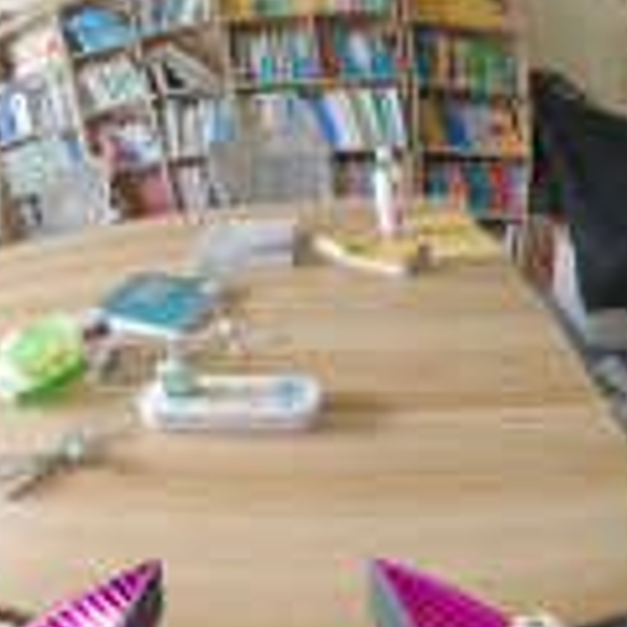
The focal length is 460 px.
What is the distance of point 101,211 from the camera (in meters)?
2.089

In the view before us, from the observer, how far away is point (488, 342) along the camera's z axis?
26.60 inches

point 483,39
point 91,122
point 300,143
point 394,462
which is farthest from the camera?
point 91,122

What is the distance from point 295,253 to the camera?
1.007m

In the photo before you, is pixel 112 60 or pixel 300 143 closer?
pixel 300 143

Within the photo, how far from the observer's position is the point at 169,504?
44.9 centimetres

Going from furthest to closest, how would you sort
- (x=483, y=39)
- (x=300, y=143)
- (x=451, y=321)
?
1. (x=483, y=39)
2. (x=300, y=143)
3. (x=451, y=321)

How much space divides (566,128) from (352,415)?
6.717 feet

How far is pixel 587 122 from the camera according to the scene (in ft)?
5.862

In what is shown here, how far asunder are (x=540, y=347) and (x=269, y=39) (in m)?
1.930

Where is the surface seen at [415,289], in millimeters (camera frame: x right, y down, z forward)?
(188, -47, 830)

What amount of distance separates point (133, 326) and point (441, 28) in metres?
2.085

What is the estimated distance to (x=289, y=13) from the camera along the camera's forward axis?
5.908ft

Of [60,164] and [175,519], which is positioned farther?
[60,164]

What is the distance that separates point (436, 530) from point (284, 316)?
0.455 meters

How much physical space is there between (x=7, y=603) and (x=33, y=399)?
0.366m

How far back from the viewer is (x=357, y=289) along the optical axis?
837mm

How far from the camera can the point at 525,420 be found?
527 millimetres

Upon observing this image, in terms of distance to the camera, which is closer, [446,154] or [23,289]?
[23,289]

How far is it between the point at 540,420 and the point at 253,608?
41.3 cm

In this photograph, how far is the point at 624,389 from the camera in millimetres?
1609

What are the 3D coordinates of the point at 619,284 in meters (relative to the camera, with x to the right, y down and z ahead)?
(1.378, -0.195, 1.698)

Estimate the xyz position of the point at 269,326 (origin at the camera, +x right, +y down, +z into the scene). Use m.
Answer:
(-0.072, 0.020, 0.750)
